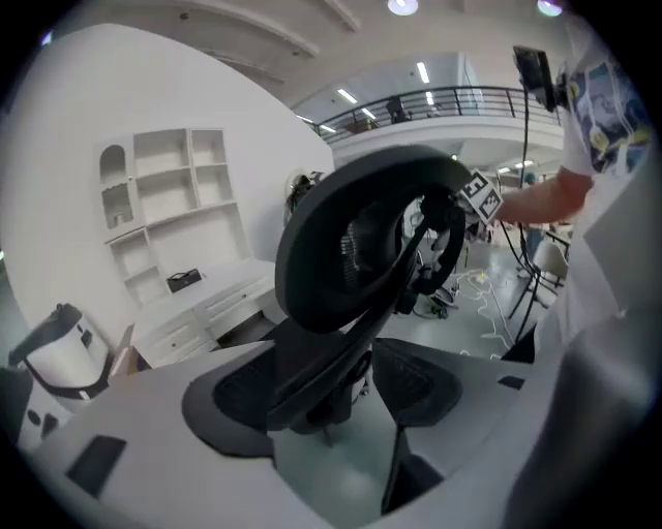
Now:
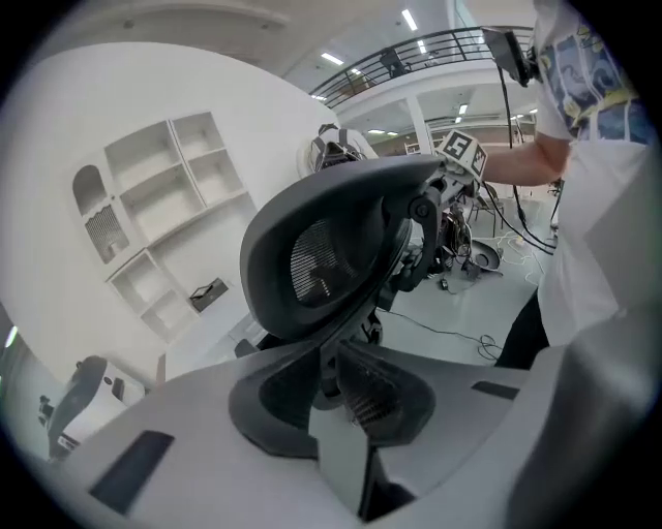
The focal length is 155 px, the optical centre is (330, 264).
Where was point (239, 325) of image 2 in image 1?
[201, 304]
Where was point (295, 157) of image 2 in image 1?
[284, 183]
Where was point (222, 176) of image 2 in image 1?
[219, 185]
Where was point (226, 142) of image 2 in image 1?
[228, 158]
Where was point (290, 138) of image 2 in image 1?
[283, 165]
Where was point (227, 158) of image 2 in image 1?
[225, 172]
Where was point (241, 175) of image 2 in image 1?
[234, 188]
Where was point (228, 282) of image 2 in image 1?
[203, 274]
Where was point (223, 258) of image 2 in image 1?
[203, 254]
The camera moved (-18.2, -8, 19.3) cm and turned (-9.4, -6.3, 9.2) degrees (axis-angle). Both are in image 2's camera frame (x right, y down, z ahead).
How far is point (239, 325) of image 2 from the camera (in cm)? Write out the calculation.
In image 1: (201, 304)
Lens distortion: too large to triangulate
Estimated depth ≈ 63.5 cm
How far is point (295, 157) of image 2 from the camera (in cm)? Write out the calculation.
In image 1: (284, 183)
Lens distortion: too large to triangulate
Estimated depth ≈ 132.2 cm
